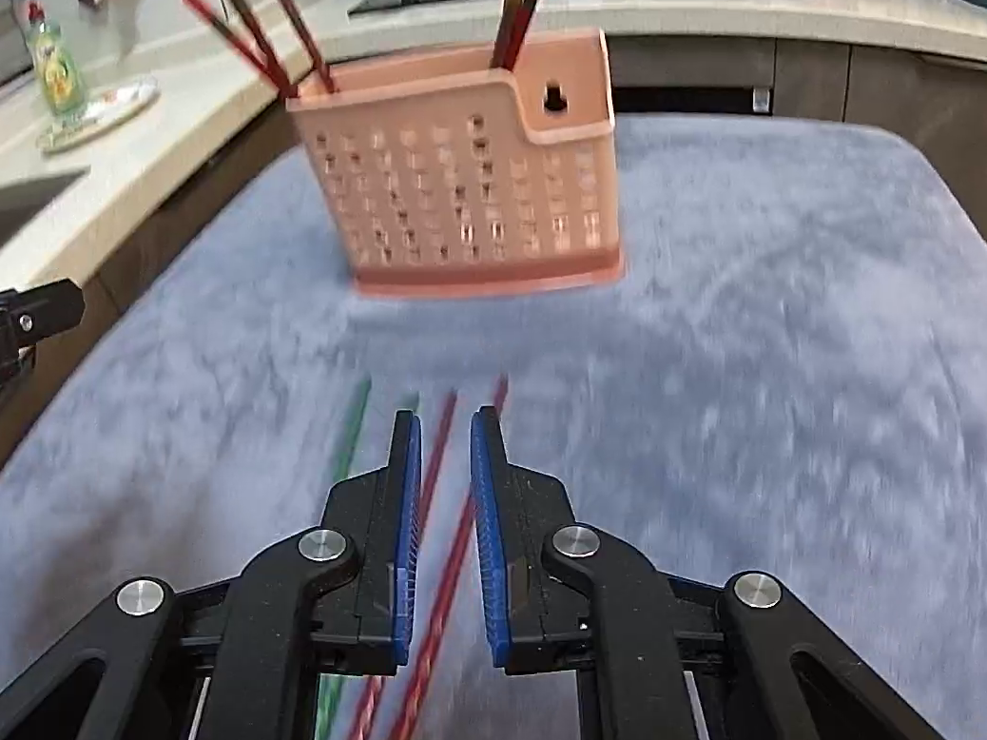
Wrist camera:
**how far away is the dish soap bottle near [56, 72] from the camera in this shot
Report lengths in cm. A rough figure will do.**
83 cm, roughly.

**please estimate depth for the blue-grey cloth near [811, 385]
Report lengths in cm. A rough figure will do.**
I'd estimate 26 cm.

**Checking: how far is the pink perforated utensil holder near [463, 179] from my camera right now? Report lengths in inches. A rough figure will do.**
I'd say 13 in.

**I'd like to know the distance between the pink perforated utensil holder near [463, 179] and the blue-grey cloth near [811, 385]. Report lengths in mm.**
It's about 224 mm.

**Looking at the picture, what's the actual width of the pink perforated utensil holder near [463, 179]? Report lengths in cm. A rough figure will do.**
It measures about 18 cm.

